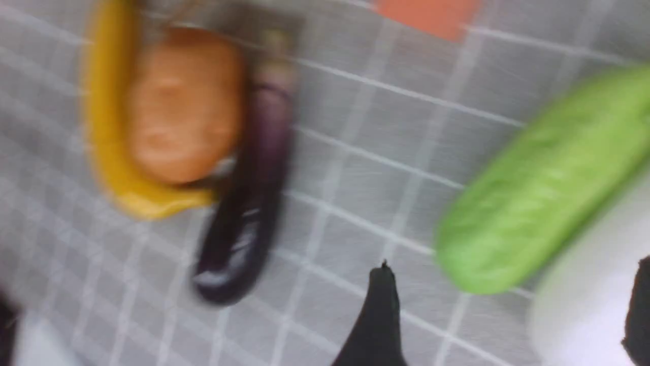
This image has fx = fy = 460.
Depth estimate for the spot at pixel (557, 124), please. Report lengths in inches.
7.0 inches

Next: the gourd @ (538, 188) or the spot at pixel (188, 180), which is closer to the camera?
the gourd @ (538, 188)

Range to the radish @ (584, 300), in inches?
6.7 inches

